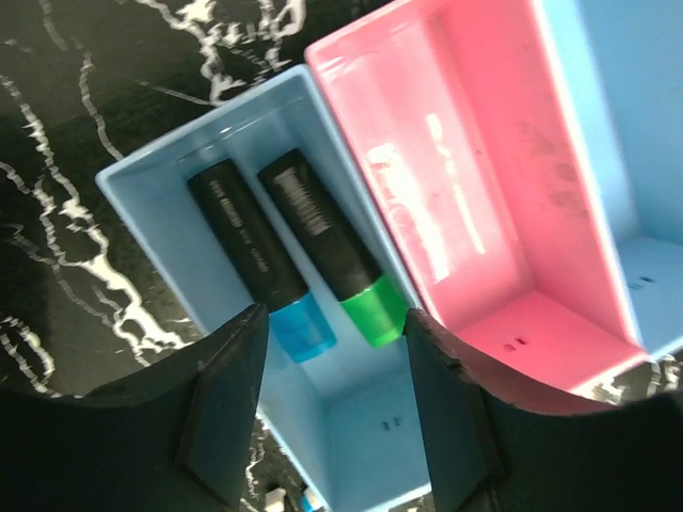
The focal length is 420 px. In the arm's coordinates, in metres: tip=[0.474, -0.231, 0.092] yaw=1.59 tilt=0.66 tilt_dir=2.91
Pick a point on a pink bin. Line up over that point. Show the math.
Pink bin: pixel (438, 85)
Spot straight below the gripper: (318, 274)
Offset right in the image: about 0.061 m
Offset up in the image: about 0.090 m
Image right, in the arm's axes = (cos(yaw), sin(yaw)) = (cos(1.59), sin(1.59)) = (-0.019, 1.000)
Image up, in the arm's axes = (-sin(yaw), cos(yaw)) = (-1.000, -0.019)
Move = offset right * image right + offset up * image up = 0.061 * (-0.019, 1.000) + 0.090 * (-1.000, -0.019) = (-0.091, 0.059) m
New position = tip + move = (0.474, -0.231) + (-0.091, 0.059) = (0.383, -0.172) m
Distance to move = sqrt((-0.091)^2 + 0.059^2) = 0.108 m
Lined up before the move (within 0.02 m)? 0.108 >= 0.02, so no
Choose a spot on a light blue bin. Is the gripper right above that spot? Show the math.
Light blue bin: pixel (339, 410)
Spot straight below the gripper: (318, 274)
Offset right in the image: about 0.013 m
Offset up in the image: about -0.081 m
Image right, in the arm's axes = (cos(yaw), sin(yaw)) = (cos(1.59), sin(1.59)) = (-0.019, 1.000)
Image up, in the arm's axes = (-sin(yaw), cos(yaw)) = (-1.000, -0.019)
Move = offset right * image right + offset up * image up = 0.013 * (-0.019, 1.000) + (-0.081) * (-1.000, -0.019) = (0.081, 0.015) m
New position = tip + move = (0.474, -0.231) + (0.081, 0.015) = (0.555, -0.216) m
Distance to move = sqrt(0.081^2 + 0.015^2) = 0.082 m
Lined up (within 0.02 m)? 0.082 >= 0.02, so no
